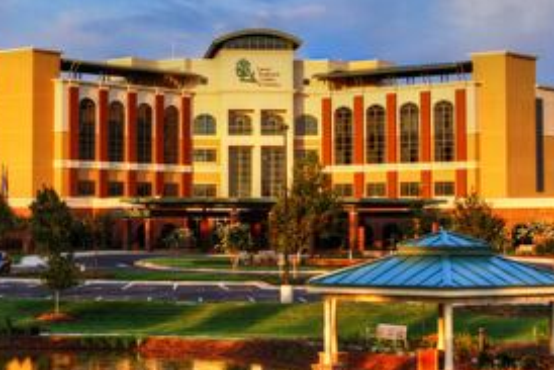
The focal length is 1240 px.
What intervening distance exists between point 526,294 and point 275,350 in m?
11.8

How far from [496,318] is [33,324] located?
56.1 feet

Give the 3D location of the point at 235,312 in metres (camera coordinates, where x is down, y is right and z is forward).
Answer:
(4.88, -1.61, 48.08)

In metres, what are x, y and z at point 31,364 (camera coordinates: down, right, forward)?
(5.64, -7.68, 38.78)

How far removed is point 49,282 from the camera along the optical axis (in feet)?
160

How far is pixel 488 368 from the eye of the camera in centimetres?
3475

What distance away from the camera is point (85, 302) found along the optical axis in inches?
2007

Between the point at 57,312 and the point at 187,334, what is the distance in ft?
21.5

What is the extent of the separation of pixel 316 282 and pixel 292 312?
53.3 feet

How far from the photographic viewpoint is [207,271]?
234 ft

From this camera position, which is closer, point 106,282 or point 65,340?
point 65,340

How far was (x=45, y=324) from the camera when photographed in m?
46.9

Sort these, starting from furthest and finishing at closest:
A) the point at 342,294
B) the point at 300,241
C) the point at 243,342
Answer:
the point at 300,241 → the point at 243,342 → the point at 342,294

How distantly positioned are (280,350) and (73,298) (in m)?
16.1

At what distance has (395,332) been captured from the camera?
1501 inches

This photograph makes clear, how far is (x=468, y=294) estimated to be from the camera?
94.8 feet

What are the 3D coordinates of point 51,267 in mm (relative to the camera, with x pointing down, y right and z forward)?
(3307, -8935, 49025)

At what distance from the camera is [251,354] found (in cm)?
4001

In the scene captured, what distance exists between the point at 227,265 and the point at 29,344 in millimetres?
37230

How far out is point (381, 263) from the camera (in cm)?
3141

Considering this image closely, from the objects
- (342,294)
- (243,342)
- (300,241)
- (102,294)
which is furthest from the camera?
(300,241)

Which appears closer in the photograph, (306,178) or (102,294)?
(102,294)

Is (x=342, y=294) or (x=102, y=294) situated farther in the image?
(x=102, y=294)
